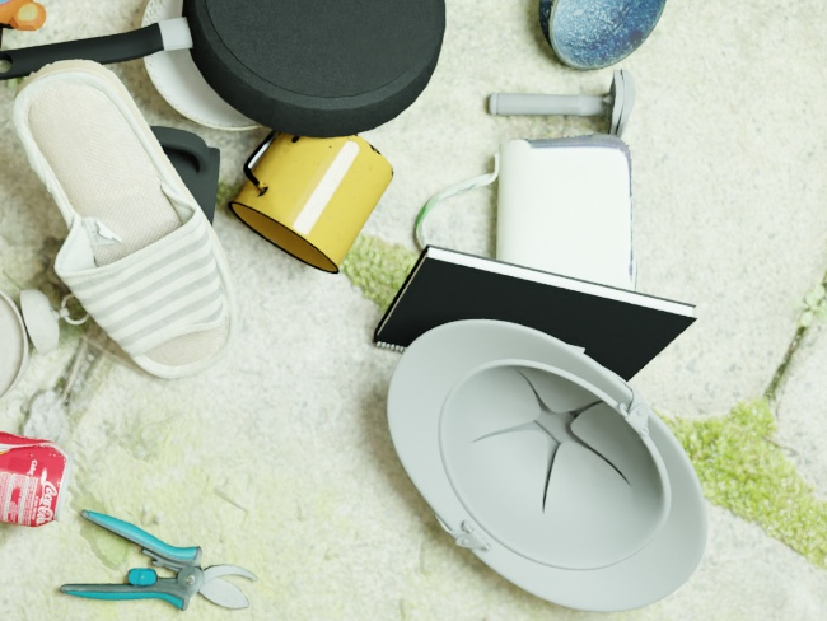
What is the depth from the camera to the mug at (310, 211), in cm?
90.3
